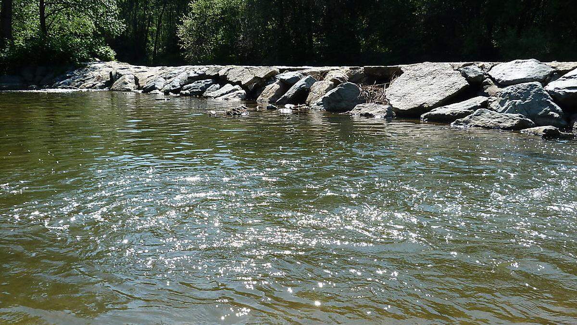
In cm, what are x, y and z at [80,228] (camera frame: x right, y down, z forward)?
(-161, 51, 368)

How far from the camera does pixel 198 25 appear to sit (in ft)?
108

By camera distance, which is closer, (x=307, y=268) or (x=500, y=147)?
(x=307, y=268)

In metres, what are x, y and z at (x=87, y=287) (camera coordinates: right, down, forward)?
(-1.17, 0.73, 2.77)

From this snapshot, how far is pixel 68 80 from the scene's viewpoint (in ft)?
73.8

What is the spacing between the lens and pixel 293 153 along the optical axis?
22.4ft

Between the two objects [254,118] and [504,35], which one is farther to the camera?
[504,35]

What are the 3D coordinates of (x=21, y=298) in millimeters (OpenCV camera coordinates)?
(-1479, 752, 2637)

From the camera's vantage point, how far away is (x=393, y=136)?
843 cm

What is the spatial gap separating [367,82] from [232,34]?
19538 millimetres

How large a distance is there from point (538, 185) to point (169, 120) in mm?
7834

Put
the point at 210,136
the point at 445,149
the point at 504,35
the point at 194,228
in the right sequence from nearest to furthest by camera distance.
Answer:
the point at 194,228 < the point at 445,149 < the point at 210,136 < the point at 504,35

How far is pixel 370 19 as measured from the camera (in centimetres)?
3047

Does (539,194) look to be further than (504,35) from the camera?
No

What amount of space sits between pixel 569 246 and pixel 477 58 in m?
25.4

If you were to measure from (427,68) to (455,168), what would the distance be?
733 cm

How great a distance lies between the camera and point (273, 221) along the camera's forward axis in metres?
3.93

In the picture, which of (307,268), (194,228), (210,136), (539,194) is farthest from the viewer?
(210,136)

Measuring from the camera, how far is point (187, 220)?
391 cm

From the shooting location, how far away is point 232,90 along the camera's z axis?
17.4 m

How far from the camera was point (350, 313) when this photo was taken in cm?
254

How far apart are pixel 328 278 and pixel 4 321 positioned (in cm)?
176

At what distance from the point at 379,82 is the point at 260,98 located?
4.03 meters
